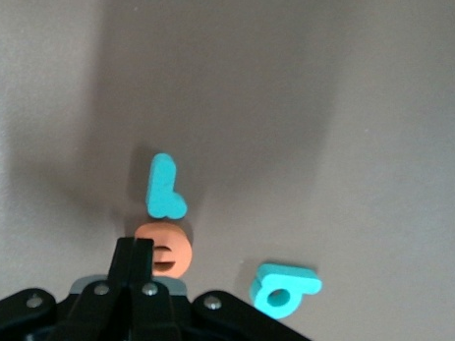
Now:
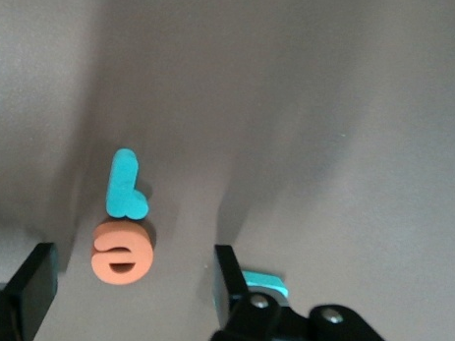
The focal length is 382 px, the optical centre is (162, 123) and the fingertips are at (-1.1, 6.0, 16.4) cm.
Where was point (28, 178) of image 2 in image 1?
[71, 181]
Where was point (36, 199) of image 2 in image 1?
[76, 201]
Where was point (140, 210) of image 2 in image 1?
[179, 210]
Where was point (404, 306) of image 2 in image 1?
[436, 294]
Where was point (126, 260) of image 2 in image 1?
[167, 258]
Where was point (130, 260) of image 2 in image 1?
[170, 259]
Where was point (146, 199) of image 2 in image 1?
[185, 200]
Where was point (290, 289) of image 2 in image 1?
[322, 280]
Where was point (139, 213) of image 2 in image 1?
[178, 213]
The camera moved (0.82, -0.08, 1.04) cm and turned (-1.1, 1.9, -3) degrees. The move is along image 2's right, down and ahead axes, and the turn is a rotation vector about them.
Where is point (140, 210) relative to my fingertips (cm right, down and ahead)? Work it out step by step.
In image 1: (179, 210)
Lens distortion: small
Corrected for the turn = (179, 210) rotated by (1.1, -1.9, 3) degrees = (162, 203)
Parallax in x = 162 - 140 = 22 px
Pixels from centre = 162 - 162 = 0 px
Depth = (focal length * move right - pixels from centre * move ahead) / parallax = (382 * 0.82 - 0 * 1.04) / 22 = (313.24 - 0) / 22 = 313.24 / 22 = 14.2 cm
Right of the camera = (x - centre x) * depth / focal length = (140 - 162) * 14.2 / 382 = -0.8 cm
Down from the camera = (y - centre y) * depth / focal length = (210 - 123) * 14.2 / 382 = 3.2 cm
From the fingertips = (right, down, depth) - fingertips = (-0.8, 3.2, 14.2) - (-1.1, 6.0, 16.4) = (0.3, -2.8, -2.2) cm
Would closing now pinch that exact spot? no
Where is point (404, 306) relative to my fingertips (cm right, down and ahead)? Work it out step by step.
In image 1: (436, 294)
Lens distortion: small
Corrected for the turn = (436, 294) rotated by (1.1, -1.9, 3) degrees = (406, 295)
Parallax in y = 295 - 306 = -11 px
Pixels from centre = 295 - 123 = 172 px
Depth = (focal length * move down - pixels from centre * move ahead) / parallax = (382 * (-0.08) - 172 * 1.04) / (-11) = (-30.56 - 178.88) / (-11) = -209.44 / (-11) = 19.0 cm
Right of the camera ~ 12.2 cm
Down from the camera ~ 9.3 cm
From the fingertips = (right, down, depth) - fingertips = (12.2, 9.3, 19.0) - (-1.1, 6.0, 16.4) = (13.3, 3.3, 2.6) cm
Would closing now pinch that exact spot? no
